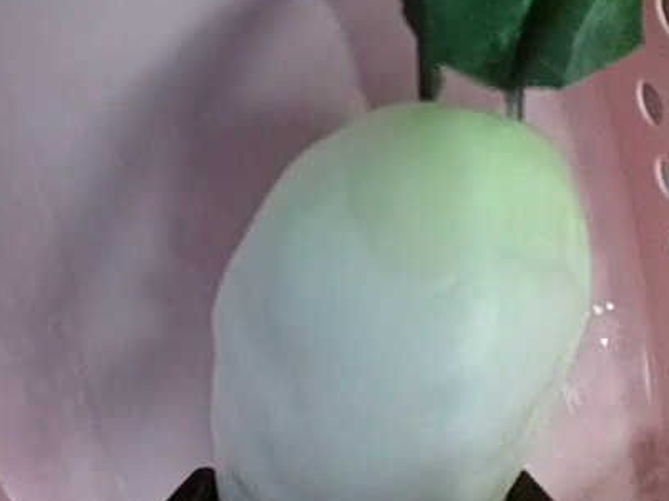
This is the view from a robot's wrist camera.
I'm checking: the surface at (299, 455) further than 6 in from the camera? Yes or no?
no

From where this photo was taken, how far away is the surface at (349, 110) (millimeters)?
112 mm.

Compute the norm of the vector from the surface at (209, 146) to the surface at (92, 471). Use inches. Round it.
~4 in

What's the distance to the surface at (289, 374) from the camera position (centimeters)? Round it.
Roughly 7 cm from the viewpoint.

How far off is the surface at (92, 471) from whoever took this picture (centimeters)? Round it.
14 cm from the camera.

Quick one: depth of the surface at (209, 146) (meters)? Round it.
0.12 m or so.

